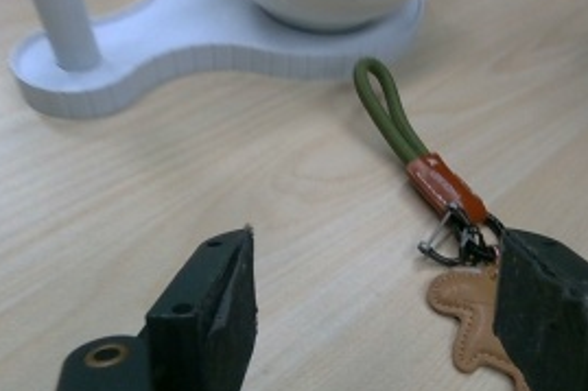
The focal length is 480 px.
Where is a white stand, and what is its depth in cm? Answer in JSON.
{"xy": [86, 66], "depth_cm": 21.7}
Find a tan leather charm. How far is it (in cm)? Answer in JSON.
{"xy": [462, 289], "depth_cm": 18.8}
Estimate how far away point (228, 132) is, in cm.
22.6
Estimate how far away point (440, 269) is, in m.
0.198
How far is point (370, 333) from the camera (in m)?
0.175
